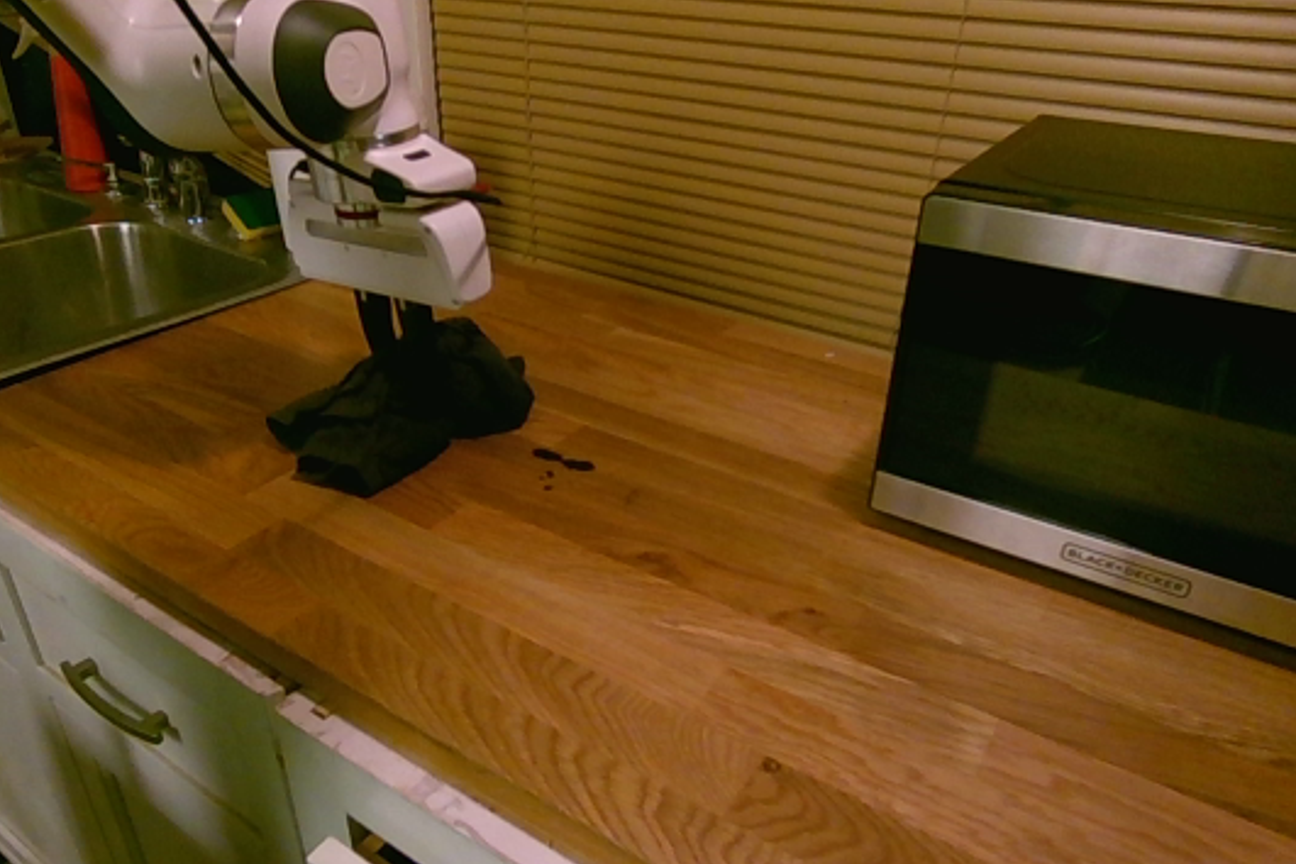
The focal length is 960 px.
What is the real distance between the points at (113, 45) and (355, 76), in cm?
14.5
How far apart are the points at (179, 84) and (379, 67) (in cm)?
12.4
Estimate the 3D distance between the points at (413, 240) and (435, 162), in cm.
5.9
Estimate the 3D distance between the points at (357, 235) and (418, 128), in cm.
9.7
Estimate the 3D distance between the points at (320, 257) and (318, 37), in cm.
23.5
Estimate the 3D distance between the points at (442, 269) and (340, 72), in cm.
15.2
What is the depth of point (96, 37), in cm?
57.6
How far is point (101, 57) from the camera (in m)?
0.588
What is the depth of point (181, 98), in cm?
59.7
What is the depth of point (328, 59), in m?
0.584
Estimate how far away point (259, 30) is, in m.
0.567
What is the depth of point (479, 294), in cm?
71.2
